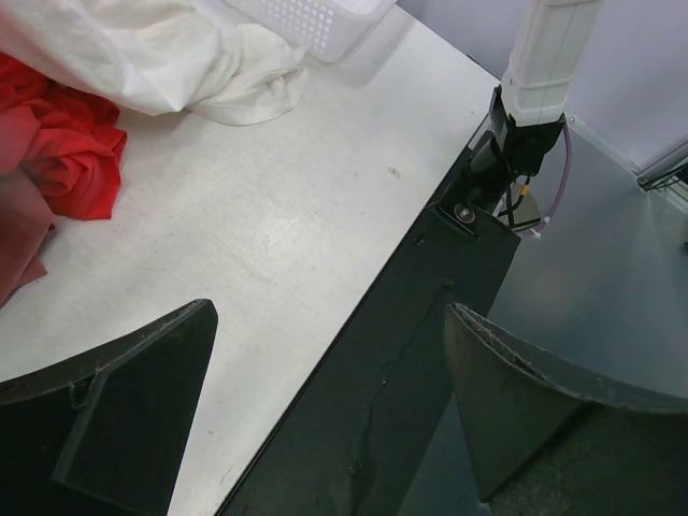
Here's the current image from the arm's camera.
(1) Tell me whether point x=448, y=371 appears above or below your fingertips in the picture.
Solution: below
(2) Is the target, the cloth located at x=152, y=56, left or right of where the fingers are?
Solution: left
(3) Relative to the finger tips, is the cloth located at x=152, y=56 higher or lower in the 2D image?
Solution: higher
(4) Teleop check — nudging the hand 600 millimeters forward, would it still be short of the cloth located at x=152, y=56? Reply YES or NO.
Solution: NO
